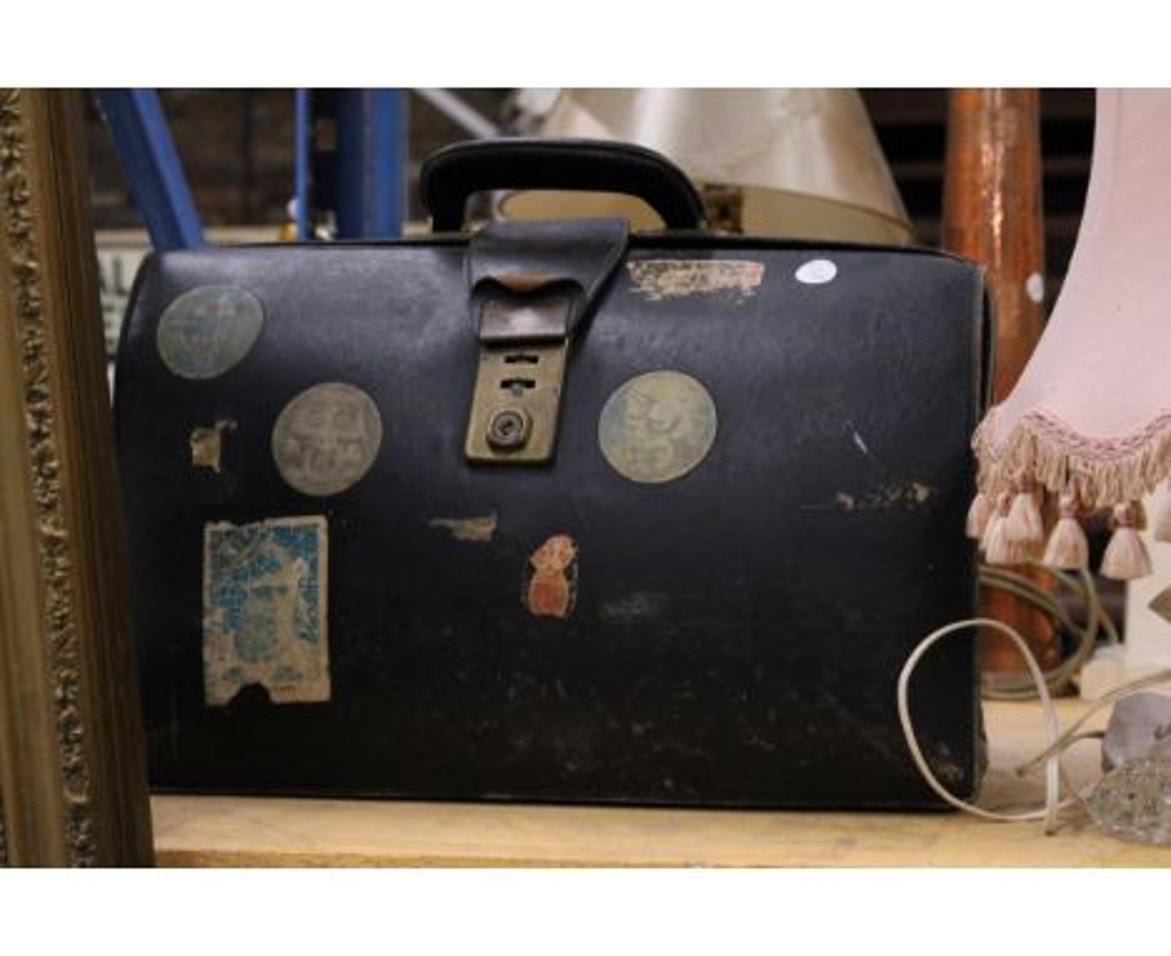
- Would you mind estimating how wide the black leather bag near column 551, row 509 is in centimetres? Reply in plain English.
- Around 41.9cm, I'd say.
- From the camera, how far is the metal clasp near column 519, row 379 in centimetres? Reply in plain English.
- Looks like 119.2cm.
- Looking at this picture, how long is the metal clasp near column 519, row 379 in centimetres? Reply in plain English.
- around 8.4cm
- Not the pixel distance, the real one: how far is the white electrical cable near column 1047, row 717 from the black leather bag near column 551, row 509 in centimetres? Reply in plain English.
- 27.6cm or so.
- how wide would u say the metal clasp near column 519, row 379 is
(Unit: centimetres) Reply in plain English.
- Just about 4.3cm.
